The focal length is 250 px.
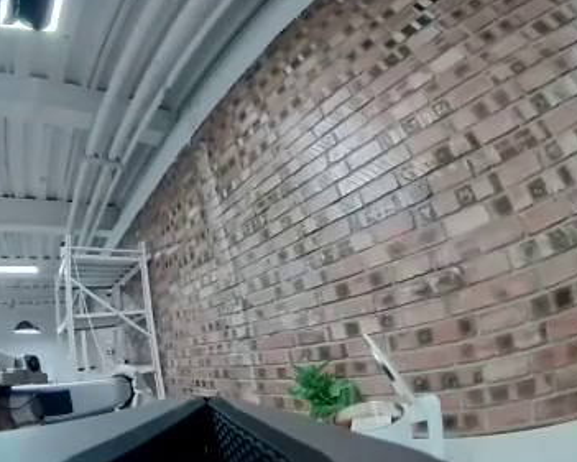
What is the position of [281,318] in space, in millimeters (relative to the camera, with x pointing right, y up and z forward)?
(-14, -320, 900)

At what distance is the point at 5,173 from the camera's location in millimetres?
1421

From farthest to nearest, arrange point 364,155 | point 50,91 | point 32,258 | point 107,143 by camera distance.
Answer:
point 32,258
point 107,143
point 50,91
point 364,155

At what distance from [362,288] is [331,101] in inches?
25.23

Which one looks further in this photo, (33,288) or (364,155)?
(33,288)

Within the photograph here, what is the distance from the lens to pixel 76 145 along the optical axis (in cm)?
168.1

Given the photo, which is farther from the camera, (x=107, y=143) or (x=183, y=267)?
(x=107, y=143)

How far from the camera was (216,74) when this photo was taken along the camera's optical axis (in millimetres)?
1358

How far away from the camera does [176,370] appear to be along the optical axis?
4.227 ft

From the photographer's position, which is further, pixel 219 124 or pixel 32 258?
pixel 32 258

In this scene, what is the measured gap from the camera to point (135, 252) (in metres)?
1.723

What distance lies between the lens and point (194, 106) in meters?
1.477

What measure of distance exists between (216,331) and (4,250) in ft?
13.785

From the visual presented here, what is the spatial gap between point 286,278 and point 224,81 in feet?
3.711

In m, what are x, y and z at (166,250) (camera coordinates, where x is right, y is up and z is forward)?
(-0.800, -0.115, 1.517)

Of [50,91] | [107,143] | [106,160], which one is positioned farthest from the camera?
[107,143]

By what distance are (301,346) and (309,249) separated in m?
0.340

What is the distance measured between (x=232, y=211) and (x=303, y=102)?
54.8cm

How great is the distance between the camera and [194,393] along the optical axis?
1146 millimetres

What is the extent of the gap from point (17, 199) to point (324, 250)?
316.8cm

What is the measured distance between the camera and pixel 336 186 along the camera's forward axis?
33.52 inches

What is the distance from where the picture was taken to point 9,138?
4.004 ft

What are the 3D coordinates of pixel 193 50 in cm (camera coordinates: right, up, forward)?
(-41.7, 95.9, 112.0)
